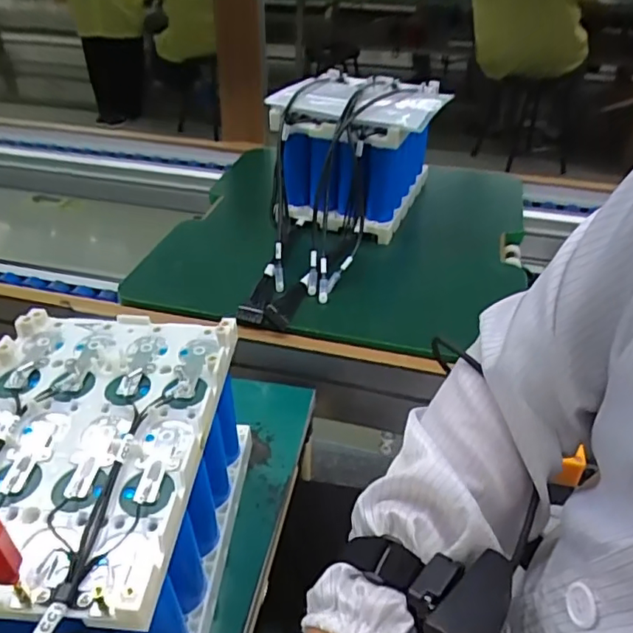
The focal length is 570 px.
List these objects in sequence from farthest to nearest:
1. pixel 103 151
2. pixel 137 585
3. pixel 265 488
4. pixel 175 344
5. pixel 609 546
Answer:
1. pixel 103 151
2. pixel 265 488
3. pixel 175 344
4. pixel 137 585
5. pixel 609 546

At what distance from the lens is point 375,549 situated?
0.331 m

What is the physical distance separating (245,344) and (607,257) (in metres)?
0.420

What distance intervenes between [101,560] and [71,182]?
957 millimetres

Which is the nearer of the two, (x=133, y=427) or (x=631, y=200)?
(x=631, y=200)

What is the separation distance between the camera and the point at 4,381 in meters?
0.425

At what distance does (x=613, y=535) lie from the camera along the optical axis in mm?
258

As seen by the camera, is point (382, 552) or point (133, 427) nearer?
point (382, 552)

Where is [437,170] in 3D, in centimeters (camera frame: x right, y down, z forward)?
(21.4, -25.8, 100.1)

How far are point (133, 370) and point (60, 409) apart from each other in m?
0.056

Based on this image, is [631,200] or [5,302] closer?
[631,200]

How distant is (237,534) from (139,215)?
2.795 feet

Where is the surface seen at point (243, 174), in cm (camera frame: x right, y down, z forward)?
(-13.2, -25.8, 102.7)

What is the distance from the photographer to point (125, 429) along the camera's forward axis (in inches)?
15.17

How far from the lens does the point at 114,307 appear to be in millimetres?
688

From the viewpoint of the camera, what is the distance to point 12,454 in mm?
367

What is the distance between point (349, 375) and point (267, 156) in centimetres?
55.6

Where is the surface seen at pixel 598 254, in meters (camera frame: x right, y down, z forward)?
(0.156, -0.034, 0.313)

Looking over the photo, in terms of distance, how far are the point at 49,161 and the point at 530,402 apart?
1066mm

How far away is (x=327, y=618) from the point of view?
0.312m

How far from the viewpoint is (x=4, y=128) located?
113.2cm

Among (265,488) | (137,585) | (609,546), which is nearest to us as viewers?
(609,546)

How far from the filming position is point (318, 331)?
25.33 inches
